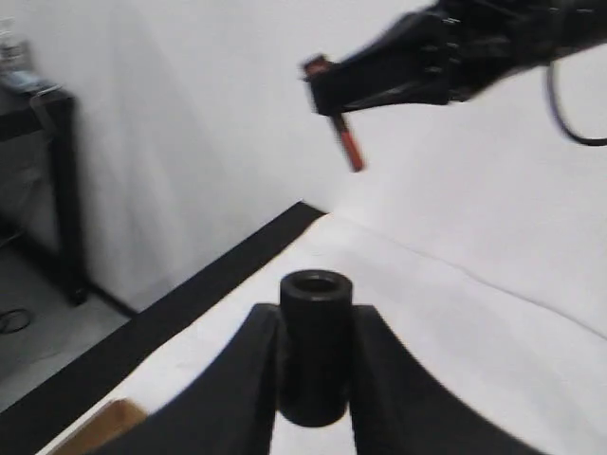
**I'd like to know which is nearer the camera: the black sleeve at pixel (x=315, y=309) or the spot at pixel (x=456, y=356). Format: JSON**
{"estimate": "black sleeve at pixel (x=315, y=309)"}

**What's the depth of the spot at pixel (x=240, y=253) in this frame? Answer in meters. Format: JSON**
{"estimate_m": 0.804}

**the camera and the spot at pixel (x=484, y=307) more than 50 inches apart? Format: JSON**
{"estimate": false}

